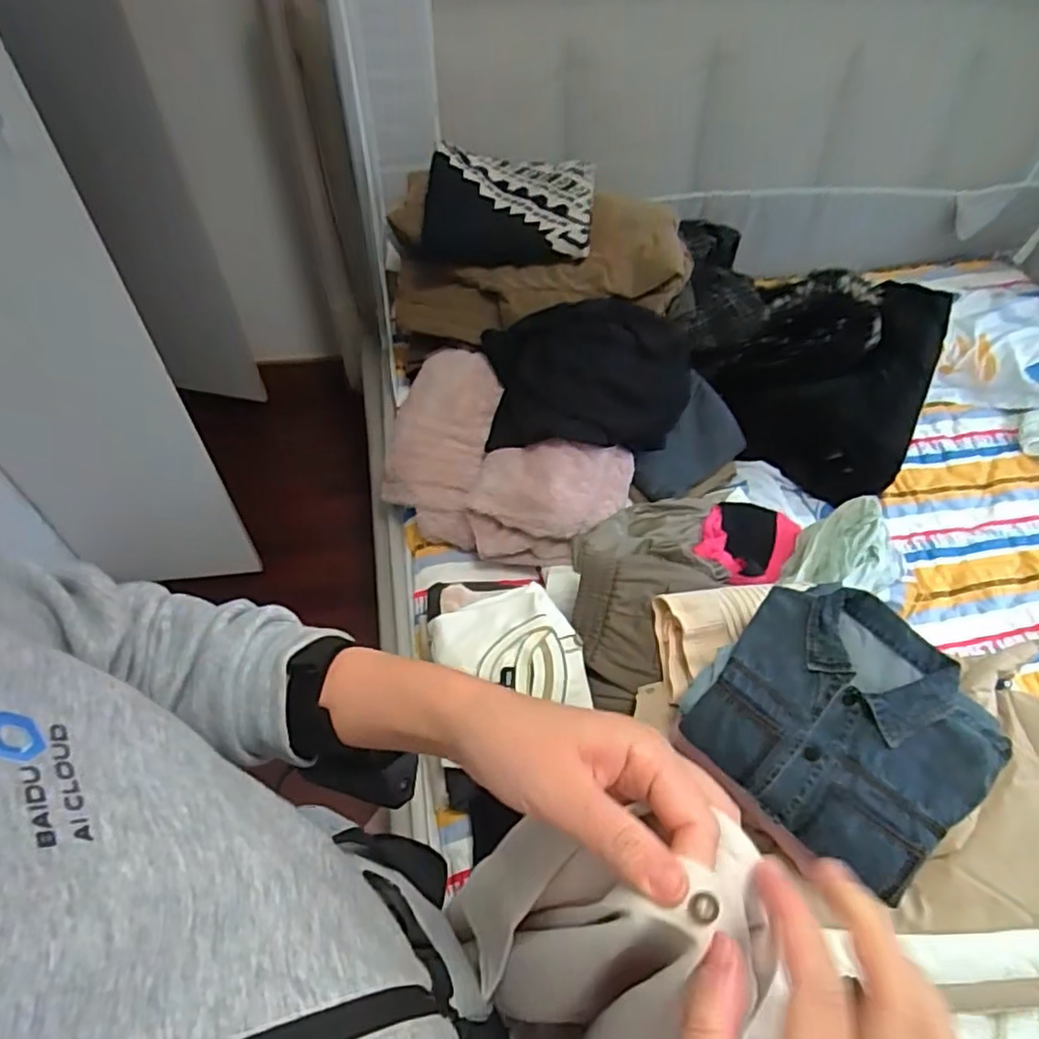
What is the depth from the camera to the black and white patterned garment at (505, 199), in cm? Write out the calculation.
Edge pixels: (423, 207), (593, 207)
Actual span across the line of sight ≈ 30.8 cm
Span in the image = 593 − 423 = 170 px
Focal length ≈ 670 px
Distance from the camera = focal length × actual span ÷ span in the image = 670 × 30.8 ÷ 170 = 121.4 cm
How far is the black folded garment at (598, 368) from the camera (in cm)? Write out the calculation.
Edge pixels: (481, 351), (689, 352)
Actual span across the line of sight ≈ 36.9 cm
Span in the image = √((689 − 481)² + (352 − 351)²) = 208 px
Distance from the camera = focal length × actual span ÷ span in the image = 670 × 36.9 ÷ 208 = 118.9 cm
